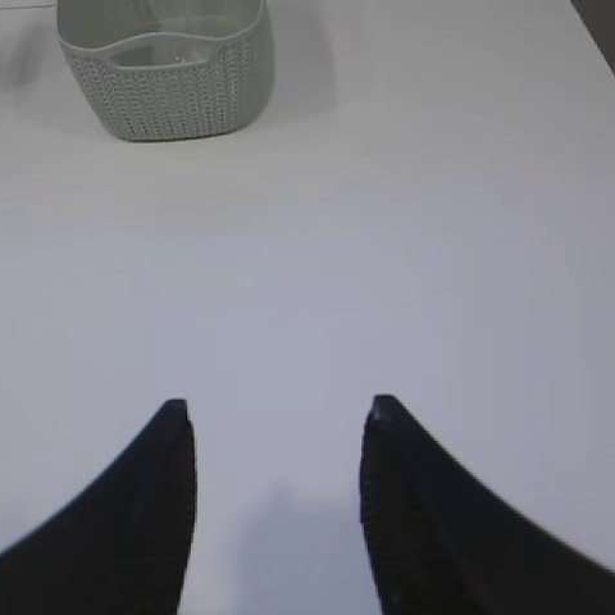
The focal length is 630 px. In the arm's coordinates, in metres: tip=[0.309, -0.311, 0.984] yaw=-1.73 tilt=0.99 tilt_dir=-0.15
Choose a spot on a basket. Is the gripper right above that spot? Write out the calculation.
Basket: pixel (169, 96)
Going straight down, the gripper lands at: (281, 578)
Gap right in the image ≈ -0.075 m
Gap up in the image ≈ 0.322 m
Image right, in the arm's axes = (cos(yaw), sin(yaw)) = (cos(-1.73), sin(-1.73)) = (-0.159, -0.987)
Image up, in the arm's axes = (-sin(yaw), cos(yaw)) = (0.987, -0.159)
Move = gap right × image right + gap up × image up = -0.075 × (-0.159, -0.987) + 0.322 × (0.987, -0.159) = (0.330, 0.023) m
Target = tip + move = (0.309, -0.311) + (0.330, 0.023) = (0.639, -0.288) m
Distance to move = √(0.330² + 0.023²) = 0.331 m
Lined up (within 0.02 m)? 0.331 ≥ 0.02, so no
